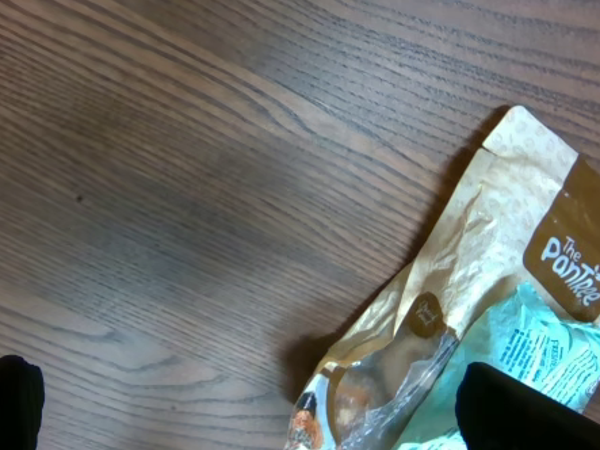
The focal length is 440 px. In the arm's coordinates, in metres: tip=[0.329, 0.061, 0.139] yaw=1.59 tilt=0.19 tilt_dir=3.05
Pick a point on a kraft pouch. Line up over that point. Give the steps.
Kraft pouch: at (488, 252)
Going straight down, the gripper lands at: (237, 218)
Error right in the picture ≈ 0.119 m
Error up in the picture ≈ -0.008 m
Picture right, in the arm's axes = (cos(yaw), sin(yaw)) = (cos(1.59), sin(1.59)) = (-0.019, 1.000)
Picture up, in the arm's axes = (-sin(yaw), cos(yaw)) = (-1.000, -0.019)
Move = error right · picture right + error up · picture up = 0.119 · (-0.019, 1.000) + (-0.008) · (-1.000, -0.019) = (0.006, 0.119) m
Goal = tip + move = (0.329, 0.061) + (0.006, 0.119) = (0.335, 0.180) m
Length of the move = √(0.006² + 0.119²) = 0.119 m
Lined up before the move (within 0.02 m)? 0.119 ≥ 0.02, so no
